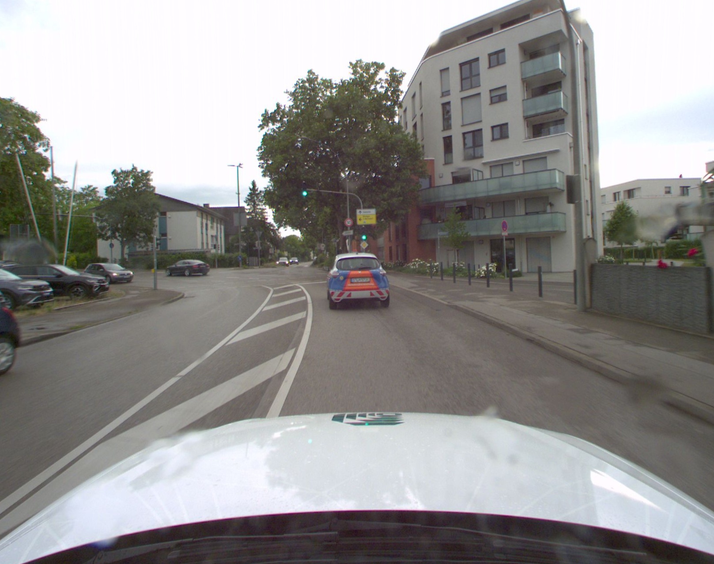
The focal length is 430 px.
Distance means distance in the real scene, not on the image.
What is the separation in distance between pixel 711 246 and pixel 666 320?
152 centimetres

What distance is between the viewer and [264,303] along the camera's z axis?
47.2ft

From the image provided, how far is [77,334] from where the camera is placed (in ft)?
33.5

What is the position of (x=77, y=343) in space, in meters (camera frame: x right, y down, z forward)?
(-5.70, 1.22, 8.93)

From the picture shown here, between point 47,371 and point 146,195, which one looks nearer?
point 47,371

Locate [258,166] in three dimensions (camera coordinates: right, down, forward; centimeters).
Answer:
(-786, -911, 3358)

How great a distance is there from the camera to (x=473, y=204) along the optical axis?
112ft

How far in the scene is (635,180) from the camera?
62.0m

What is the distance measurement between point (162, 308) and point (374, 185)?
73.5ft

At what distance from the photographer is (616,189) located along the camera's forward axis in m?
66.0

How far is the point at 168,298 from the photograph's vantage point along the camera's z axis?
17.7 m

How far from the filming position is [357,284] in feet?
37.2

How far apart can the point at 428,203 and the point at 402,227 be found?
16.4 feet

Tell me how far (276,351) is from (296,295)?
947cm

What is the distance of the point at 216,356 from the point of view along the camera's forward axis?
271 inches

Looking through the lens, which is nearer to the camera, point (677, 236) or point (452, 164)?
point (677, 236)

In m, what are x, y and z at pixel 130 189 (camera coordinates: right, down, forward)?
(-28.59, -11.65, 53.60)

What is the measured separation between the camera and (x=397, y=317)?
9992 millimetres

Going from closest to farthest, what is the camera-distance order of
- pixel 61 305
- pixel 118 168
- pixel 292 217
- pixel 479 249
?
pixel 61 305 < pixel 479 249 < pixel 118 168 < pixel 292 217

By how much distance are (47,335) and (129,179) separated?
48.4 meters

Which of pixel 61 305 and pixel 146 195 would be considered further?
pixel 146 195

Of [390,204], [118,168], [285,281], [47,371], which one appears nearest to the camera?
[47,371]

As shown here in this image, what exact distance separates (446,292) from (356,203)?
19271 millimetres
